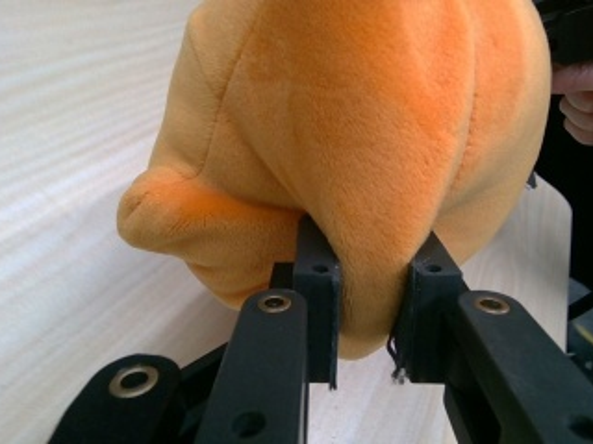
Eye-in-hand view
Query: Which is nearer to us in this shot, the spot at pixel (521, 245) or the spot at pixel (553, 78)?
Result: the spot at pixel (553, 78)
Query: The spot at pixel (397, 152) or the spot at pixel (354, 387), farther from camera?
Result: the spot at pixel (354, 387)
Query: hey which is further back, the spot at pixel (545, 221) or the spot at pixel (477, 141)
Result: the spot at pixel (545, 221)
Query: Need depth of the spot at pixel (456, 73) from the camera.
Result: 76 millimetres
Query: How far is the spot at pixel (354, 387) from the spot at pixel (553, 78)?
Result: 209 millimetres
